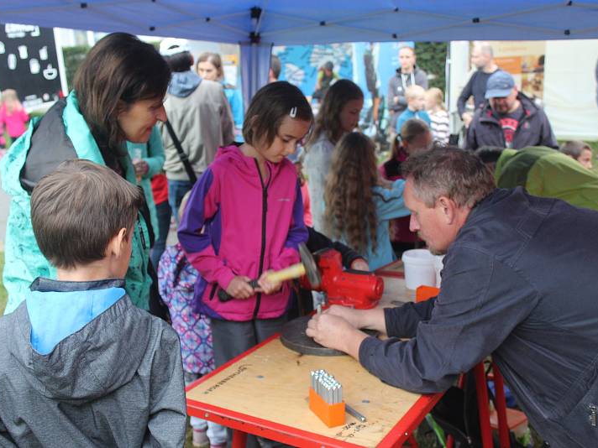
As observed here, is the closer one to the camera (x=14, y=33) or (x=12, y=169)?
(x=12, y=169)

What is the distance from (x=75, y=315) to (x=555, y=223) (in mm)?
1336

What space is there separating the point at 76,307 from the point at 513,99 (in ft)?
18.3

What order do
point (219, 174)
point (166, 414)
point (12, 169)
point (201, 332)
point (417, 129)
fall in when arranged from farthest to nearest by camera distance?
point (417, 129)
point (201, 332)
point (219, 174)
point (12, 169)
point (166, 414)

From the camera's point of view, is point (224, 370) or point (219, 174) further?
point (219, 174)

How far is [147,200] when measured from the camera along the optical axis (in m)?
2.31

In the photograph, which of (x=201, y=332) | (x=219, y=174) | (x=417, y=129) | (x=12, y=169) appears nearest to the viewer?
(x=12, y=169)

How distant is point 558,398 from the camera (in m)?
1.80

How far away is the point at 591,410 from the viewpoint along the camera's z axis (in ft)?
5.63

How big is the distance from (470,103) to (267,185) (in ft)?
27.7

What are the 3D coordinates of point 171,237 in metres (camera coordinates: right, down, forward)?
(-1.47, 0.16, 7.17)

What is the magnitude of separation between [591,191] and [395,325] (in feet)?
4.80

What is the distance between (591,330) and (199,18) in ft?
10.1

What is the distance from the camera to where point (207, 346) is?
10.0 ft

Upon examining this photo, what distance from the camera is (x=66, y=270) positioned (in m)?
1.38

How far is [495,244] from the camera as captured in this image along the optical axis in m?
1.77

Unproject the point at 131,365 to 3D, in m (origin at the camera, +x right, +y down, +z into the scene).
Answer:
(-0.36, 0.31, 1.35)

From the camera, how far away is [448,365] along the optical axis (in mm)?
1811

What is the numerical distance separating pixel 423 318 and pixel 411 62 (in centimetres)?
828

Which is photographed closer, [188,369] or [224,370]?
[224,370]

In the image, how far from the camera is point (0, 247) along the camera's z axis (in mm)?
7307

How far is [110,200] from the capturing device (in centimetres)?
137

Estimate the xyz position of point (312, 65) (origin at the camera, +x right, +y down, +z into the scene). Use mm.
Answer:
(252, -2895, 11288)
